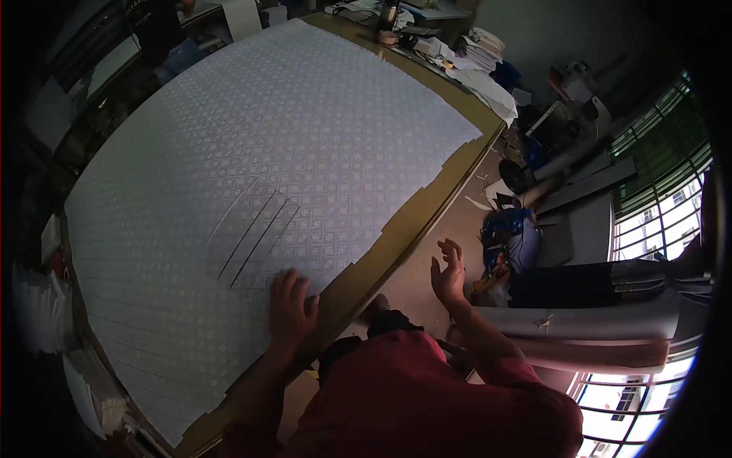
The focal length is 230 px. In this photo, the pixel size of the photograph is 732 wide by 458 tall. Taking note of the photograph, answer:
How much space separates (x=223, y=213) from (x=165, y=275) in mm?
241

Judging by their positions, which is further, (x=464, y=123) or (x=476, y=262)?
(x=476, y=262)

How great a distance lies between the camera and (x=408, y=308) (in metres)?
1.333

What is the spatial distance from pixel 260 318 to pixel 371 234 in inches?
12.77

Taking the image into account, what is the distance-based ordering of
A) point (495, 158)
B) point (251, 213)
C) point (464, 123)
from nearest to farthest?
point (251, 213), point (464, 123), point (495, 158)

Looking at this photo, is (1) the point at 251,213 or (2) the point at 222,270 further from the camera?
(1) the point at 251,213

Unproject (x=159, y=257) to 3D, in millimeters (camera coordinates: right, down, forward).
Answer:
(-534, 89, 440)

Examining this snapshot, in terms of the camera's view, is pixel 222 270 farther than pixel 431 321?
No

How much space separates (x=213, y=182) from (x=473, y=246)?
168.1 cm

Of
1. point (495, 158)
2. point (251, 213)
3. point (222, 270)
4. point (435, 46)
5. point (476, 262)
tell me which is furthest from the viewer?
point (495, 158)

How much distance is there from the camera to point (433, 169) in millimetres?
646

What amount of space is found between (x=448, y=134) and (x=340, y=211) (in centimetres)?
45.6

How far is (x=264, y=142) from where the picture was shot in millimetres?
592

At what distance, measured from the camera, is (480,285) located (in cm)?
152.3

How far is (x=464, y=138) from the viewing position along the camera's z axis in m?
0.715

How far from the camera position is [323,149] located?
611mm

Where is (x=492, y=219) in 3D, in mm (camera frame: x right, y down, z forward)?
(1055, -33, 1693)

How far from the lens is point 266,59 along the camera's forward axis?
71.9 centimetres

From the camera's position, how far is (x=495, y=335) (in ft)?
1.138

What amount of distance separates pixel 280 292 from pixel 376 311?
0.945 meters

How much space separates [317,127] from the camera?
24.94 inches

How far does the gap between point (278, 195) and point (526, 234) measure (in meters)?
1.692

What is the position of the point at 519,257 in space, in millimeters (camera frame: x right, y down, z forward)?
(1113, 243, 1370)
